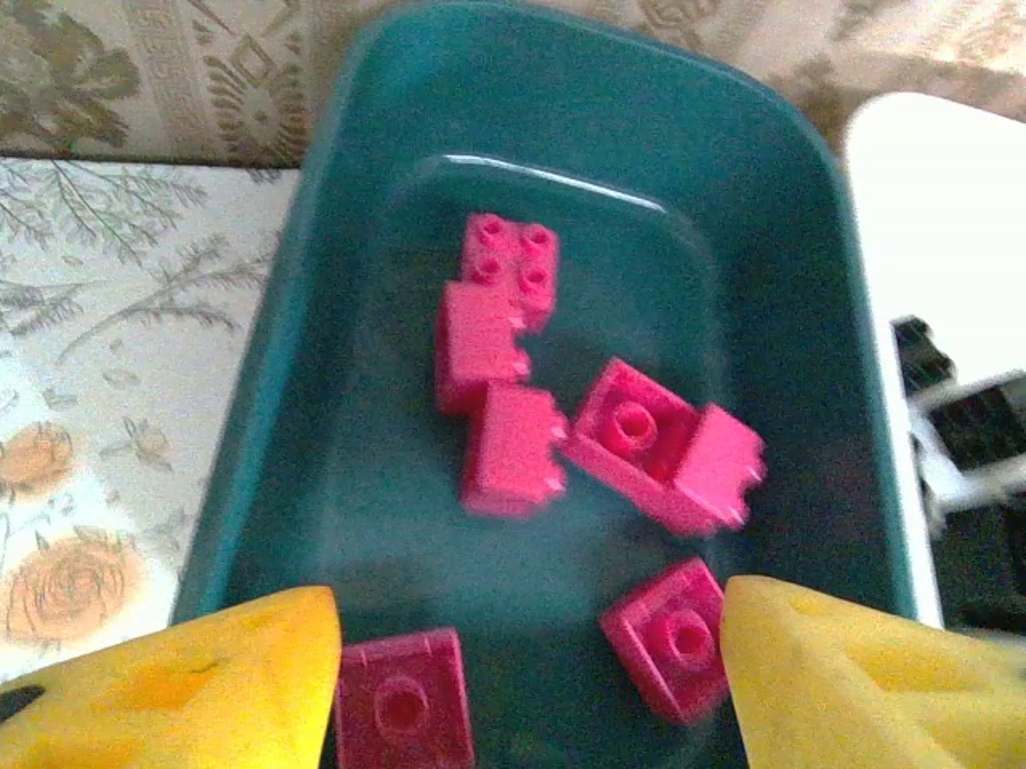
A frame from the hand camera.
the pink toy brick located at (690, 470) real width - 0.036 m
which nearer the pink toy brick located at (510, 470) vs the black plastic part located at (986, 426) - The pink toy brick
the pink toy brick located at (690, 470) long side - 0.054 m
